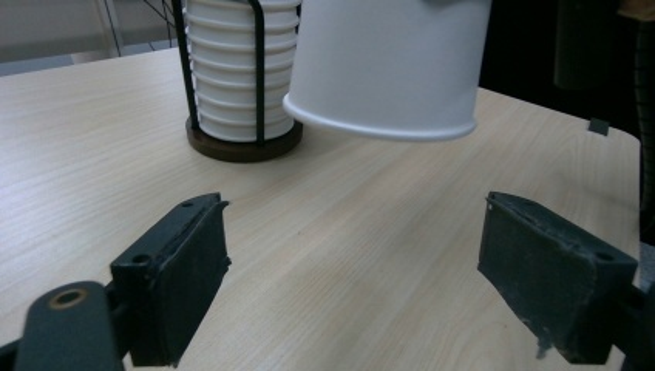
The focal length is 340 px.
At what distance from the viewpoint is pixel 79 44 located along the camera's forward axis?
55.00 inches

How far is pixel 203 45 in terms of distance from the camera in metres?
0.24

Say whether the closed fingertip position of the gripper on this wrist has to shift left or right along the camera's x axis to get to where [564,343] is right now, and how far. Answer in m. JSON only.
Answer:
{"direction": "right", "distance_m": 0.038}

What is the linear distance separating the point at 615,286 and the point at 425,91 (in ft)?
0.27

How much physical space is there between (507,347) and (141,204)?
0.24m

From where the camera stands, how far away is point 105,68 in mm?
425

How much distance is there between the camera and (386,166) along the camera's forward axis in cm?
30.0

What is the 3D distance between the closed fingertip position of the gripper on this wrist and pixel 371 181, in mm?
168

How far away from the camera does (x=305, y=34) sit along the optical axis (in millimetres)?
133

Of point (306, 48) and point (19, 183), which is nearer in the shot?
point (306, 48)

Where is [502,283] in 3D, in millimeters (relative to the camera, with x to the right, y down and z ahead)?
(46, 26, 87)

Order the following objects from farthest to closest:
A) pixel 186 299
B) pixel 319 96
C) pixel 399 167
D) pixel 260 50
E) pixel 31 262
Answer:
pixel 399 167 → pixel 260 50 → pixel 31 262 → pixel 319 96 → pixel 186 299

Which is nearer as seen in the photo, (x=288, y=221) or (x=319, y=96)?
(x=319, y=96)

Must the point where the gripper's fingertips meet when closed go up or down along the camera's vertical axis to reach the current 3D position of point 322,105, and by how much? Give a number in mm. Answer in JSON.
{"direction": "up", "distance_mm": 39}

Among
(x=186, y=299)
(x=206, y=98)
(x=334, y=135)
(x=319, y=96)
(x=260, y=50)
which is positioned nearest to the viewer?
(x=186, y=299)

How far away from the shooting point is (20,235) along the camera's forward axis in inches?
7.93

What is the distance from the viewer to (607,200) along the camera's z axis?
0.29 meters

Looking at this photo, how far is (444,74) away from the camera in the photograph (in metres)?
0.12

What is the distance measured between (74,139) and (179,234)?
289mm

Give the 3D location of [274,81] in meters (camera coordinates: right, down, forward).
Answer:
(-0.042, -0.082, 0.262)

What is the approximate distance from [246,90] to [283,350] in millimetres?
184

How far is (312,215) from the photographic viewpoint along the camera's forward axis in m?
0.24

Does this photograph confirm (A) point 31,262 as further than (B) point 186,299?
Yes

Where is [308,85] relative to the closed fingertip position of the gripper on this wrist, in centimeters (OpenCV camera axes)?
(-1.7, -4.8, 2.1)

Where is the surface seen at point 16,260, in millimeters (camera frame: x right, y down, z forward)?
(-175, 42, 187)

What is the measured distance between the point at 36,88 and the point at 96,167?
192 millimetres
